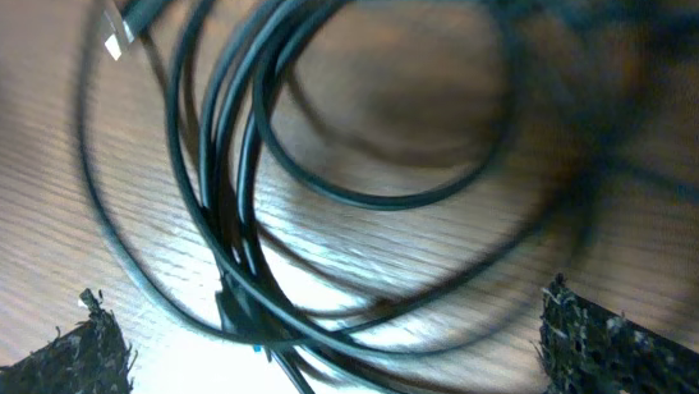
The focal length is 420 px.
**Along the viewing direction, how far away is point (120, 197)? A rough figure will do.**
about 16 cm

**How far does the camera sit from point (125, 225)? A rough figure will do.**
about 16 cm

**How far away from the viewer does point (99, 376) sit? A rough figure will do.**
about 8 cm

